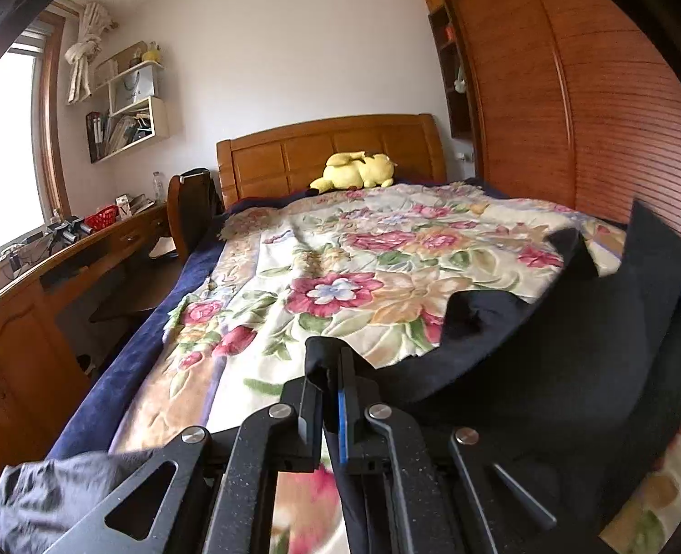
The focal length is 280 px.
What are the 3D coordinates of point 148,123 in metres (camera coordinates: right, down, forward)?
(-1.143, -0.944, 1.206)

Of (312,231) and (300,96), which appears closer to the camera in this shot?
(312,231)

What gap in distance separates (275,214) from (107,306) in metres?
0.90

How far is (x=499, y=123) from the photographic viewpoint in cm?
115.5

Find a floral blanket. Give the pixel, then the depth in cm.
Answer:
[361, 264], 69.0 cm

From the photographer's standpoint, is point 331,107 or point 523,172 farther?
point 331,107

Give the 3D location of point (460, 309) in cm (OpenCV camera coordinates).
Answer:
(17.7, 4.6, 38.6)

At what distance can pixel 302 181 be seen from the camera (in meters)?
1.59

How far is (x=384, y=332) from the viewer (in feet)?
1.42

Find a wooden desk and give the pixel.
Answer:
(42, 278)

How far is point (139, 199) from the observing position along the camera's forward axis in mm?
1440

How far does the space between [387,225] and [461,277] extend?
1.561 feet

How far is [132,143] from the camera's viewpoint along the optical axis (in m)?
1.22

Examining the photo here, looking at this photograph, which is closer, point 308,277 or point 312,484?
point 312,484

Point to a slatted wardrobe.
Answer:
(588, 119)

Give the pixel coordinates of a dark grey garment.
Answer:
[55, 497]

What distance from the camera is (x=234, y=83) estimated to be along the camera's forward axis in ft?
4.51

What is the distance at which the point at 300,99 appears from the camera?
150.0 cm

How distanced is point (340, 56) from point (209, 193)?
121.9 centimetres

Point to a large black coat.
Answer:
(543, 346)

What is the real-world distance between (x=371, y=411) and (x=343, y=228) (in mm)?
978

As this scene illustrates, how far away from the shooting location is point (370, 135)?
5.214 feet

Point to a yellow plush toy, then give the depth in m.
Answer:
(355,171), 1.403 m
